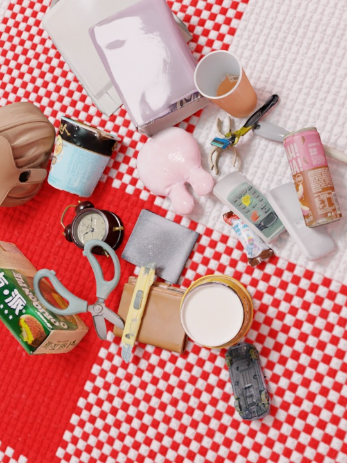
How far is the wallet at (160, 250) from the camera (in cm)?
101.7
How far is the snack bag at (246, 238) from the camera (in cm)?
96.6
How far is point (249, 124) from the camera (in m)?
0.969
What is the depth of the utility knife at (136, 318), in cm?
98.2
